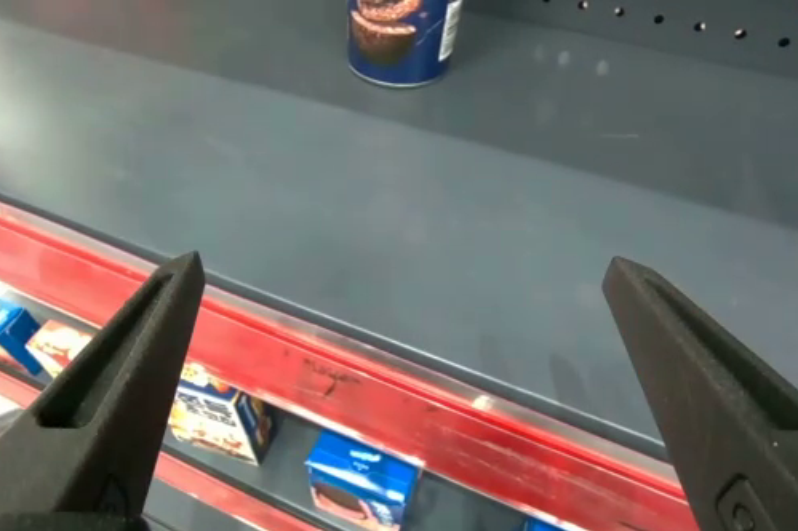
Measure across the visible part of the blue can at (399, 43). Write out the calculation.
Physical size ~ 6.6 cm
Endpoints: (349, 43), (453, 43)
Size in the image = 453 - 349 = 104 px
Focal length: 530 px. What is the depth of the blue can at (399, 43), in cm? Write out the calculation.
Depth = focal length * physical size / size in the image = 530 * 6.6 / 104 = 33.6 cm
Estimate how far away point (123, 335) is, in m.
0.093
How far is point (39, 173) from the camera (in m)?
0.285
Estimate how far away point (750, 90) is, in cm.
35.5
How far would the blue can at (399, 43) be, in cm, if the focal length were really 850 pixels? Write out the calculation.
Depth = focal length * physical size / size in the image = 850 * 6.6 / 104 = 53.9 cm
